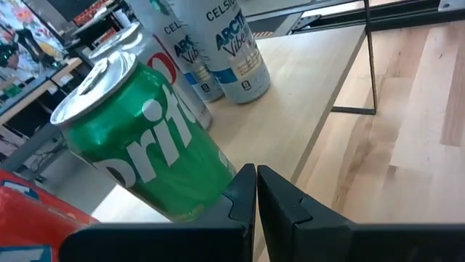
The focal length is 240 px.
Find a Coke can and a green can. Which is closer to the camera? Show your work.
Coke can: pixel (133, 40), depth ≈ 19.4 cm
Green can: pixel (133, 131), depth ≈ 11.5 cm
Compare the depths: 11.5 < 19.4
Closer: green can
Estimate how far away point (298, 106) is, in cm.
22.8
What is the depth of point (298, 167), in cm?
18.7
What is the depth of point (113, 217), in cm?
23.6
